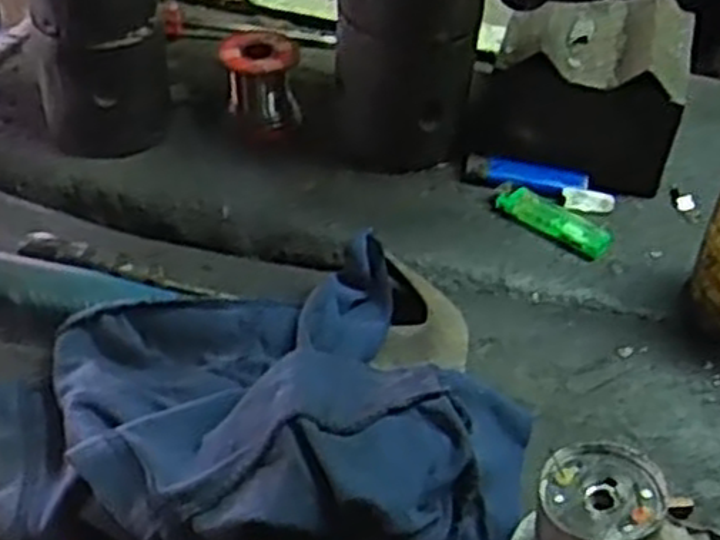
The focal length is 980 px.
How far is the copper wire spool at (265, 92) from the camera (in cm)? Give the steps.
Edge pixels: (260, 30), (260, 141)
Actual size ≈ 7.5 cm
Size in pixels = 141 - 30 = 111 px
Depth = focal length × actual size / size in pixels = 980 × 7.5 / 111 = 66.2 cm
